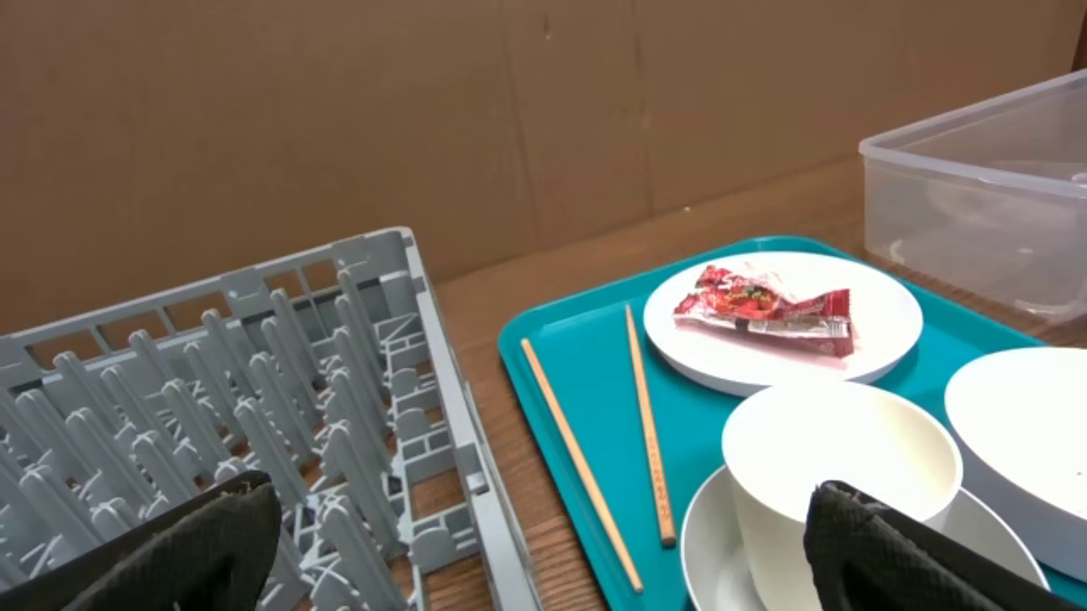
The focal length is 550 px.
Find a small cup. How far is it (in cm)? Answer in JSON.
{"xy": [817, 431], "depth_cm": 22.4}
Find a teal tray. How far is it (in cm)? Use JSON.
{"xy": [574, 328], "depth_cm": 47.2}
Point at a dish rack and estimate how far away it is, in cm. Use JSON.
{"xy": [308, 375], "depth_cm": 45.3}
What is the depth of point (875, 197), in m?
0.46
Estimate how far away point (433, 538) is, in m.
0.28
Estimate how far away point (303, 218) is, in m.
0.55
